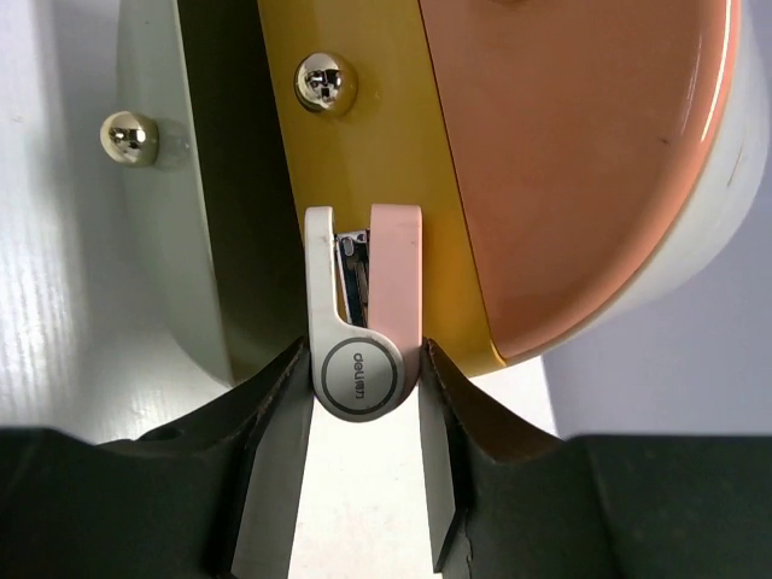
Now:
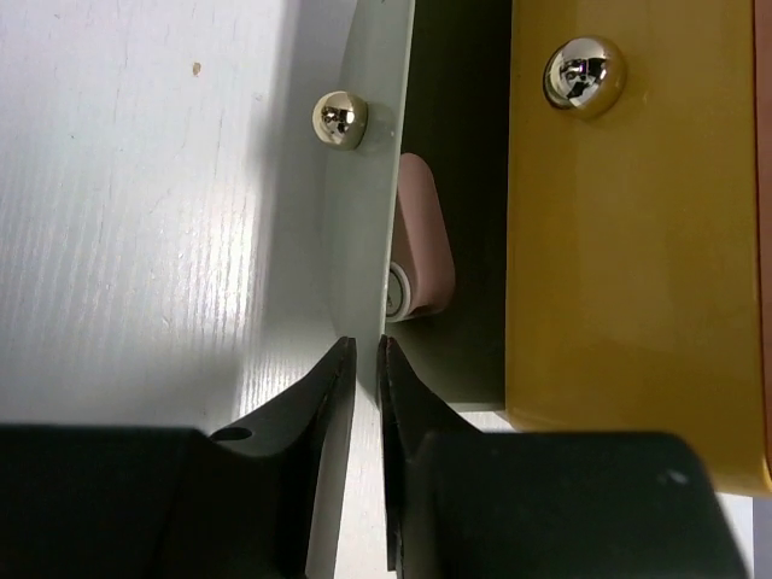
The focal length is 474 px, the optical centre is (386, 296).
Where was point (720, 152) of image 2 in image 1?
[426, 134]
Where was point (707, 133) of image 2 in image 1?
[415, 121]
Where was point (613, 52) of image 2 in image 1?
[342, 63]
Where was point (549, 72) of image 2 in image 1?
[297, 83]
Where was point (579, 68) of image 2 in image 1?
[320, 77]
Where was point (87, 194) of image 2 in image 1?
out of view
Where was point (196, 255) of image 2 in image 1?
out of view
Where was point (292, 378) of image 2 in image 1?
[124, 396]
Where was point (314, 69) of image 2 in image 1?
[79, 84]
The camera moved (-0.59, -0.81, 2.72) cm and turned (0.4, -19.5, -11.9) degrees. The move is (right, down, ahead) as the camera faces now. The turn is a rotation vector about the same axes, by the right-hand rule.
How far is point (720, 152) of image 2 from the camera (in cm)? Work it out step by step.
Match in image 1: (426, 134)
Lens distortion: small
With the camera's turn undone = (426, 134) rotated by (-0.4, 19.5, 11.9) degrees = (636, 152)
Parallax in x = 636 - 720 = -84 px
Pixels from centre = 636 - 386 = 250 px
Depth = (focal length * move right - pixels from centre * move ahead) / parallax = (474 * (-0.59) - 250 * 2.72) / (-84) = (-279.66 - 680) / (-84) = -959.66 / (-84) = 11.4 cm
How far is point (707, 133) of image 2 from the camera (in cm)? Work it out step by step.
Match in image 1: (415, 121)
Lens distortion: small
With the camera's turn undone = (415, 121) rotated by (-0.4, 19.5, 11.9) degrees = (626, 136)
Parallax in x = 626 - 707 = -81 px
Pixels from centre = 626 - 386 = 240 px
Depth = (focal length * move right - pixels from centre * move ahead) / parallax = (474 * (-0.59) - 240 * 2.72) / (-81) = (-279.66 - 652.8) / (-81) = -932.46 / (-81) = 11.5 cm
